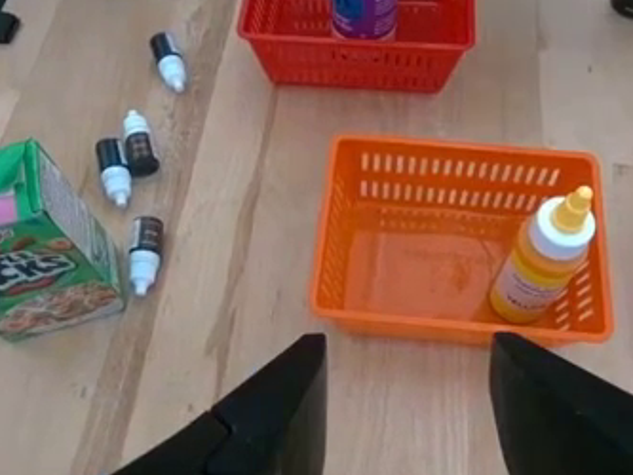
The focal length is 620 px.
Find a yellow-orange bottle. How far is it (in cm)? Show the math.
Pixel: (548, 251)
Edge pixels: (517, 238), (576, 268)
Size in pixels = sqrt((576 - 517)^2 + (268 - 238)^2) = 66 px
Physical size ≈ 3.1 cm
Distance from the camera = focal length * physical size / size in pixels = 620 * 3.1 / 66 = 29.1 cm
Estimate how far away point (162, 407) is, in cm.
34.5
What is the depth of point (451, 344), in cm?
36.0
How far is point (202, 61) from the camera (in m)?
0.457
